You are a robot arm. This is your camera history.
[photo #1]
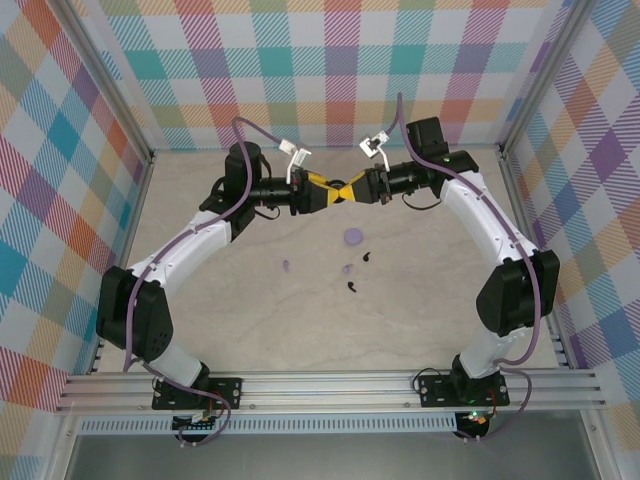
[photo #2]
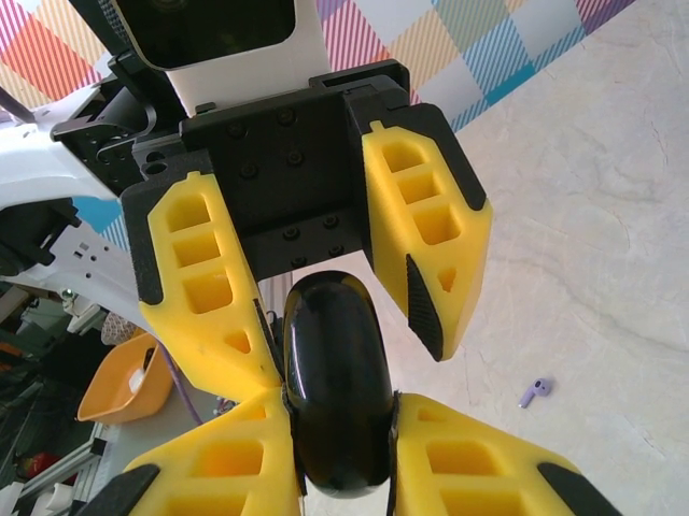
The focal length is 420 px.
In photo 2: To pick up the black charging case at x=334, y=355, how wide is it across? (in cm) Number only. 1.9
